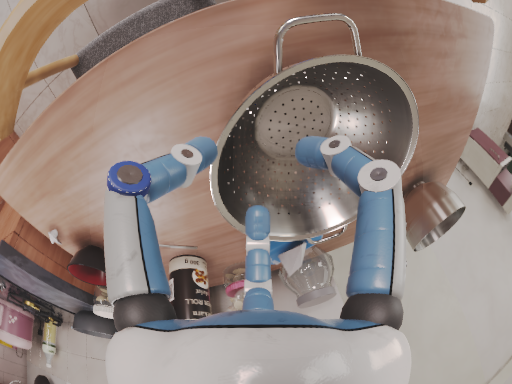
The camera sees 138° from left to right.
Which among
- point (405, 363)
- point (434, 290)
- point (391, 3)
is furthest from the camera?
point (434, 290)

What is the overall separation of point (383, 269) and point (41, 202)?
530 mm

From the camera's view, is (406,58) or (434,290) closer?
(406,58)

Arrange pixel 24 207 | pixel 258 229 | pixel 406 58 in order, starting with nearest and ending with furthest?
pixel 258 229 < pixel 406 58 < pixel 24 207

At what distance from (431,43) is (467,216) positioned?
2.143 m

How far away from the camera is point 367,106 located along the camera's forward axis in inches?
9.07

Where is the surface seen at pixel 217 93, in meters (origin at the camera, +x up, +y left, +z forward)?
(0.123, 0.048, 0.244)

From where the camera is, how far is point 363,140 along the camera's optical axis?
0.272 meters

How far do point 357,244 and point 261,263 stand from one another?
0.086 metres

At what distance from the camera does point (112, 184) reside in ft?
0.209

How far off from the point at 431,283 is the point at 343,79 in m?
1.742

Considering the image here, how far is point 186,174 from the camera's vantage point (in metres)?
0.096

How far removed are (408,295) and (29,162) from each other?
1946 mm

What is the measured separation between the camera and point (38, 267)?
1.052 ft

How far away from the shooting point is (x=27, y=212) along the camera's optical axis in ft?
0.928

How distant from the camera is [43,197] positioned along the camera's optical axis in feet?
0.899

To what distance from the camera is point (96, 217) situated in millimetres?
346

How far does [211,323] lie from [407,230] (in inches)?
23.77

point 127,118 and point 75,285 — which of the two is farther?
point 75,285

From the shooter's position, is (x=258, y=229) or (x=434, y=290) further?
(x=434, y=290)

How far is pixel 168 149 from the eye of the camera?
286 mm

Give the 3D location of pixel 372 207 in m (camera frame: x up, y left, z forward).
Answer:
(-0.005, -0.039, 0.064)

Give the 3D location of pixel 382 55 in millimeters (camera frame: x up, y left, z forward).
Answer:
(201, -187, 230)
